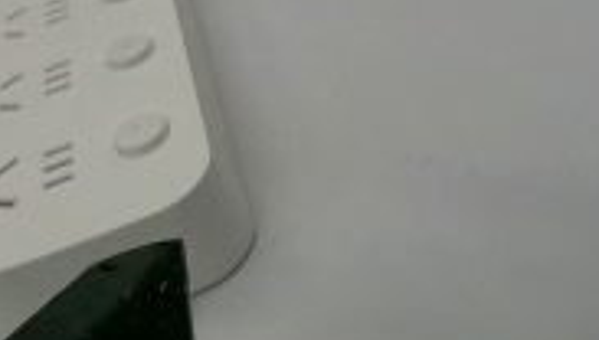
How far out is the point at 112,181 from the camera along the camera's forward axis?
0.189 m

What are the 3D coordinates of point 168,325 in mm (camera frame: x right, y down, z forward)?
(-15, 19, 89)

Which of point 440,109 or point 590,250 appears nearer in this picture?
point 590,250

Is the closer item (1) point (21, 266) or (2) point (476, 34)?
(1) point (21, 266)

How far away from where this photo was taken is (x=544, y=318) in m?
0.161

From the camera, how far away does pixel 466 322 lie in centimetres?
16.7

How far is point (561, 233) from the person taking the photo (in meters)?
0.177

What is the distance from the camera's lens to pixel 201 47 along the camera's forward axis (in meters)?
0.265

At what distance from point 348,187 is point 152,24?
8.5cm

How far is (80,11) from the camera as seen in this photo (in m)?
0.258

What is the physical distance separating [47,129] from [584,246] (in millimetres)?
150

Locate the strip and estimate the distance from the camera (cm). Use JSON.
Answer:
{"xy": [86, 86], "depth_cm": 22.3}

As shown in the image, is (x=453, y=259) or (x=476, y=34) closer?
(x=453, y=259)

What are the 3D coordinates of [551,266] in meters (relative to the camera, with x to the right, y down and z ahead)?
(0.063, 0.024, 0.171)

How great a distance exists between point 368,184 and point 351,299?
0.040 m

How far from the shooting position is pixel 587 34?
0.232m

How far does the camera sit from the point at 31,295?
18.3 cm

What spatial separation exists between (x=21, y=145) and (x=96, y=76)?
31 millimetres
